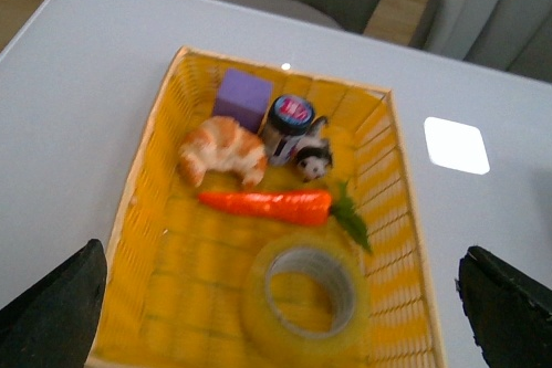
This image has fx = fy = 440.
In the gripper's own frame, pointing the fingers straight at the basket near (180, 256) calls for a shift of 6 centimetres left and 22 centimetres down.
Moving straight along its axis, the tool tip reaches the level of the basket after 25 centimetres.
